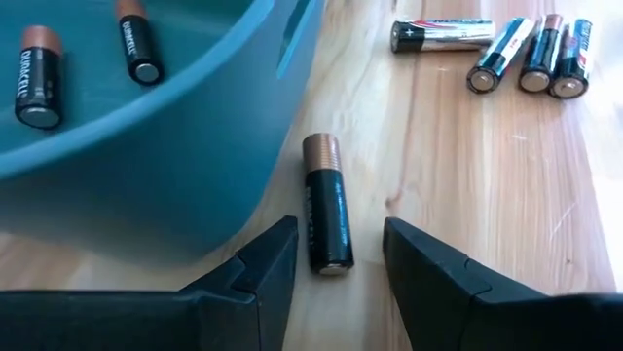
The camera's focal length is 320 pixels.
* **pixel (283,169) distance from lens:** 12.2 centimetres
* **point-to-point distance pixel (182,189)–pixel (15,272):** 7.9 centimetres
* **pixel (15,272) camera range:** 9.8 centimetres
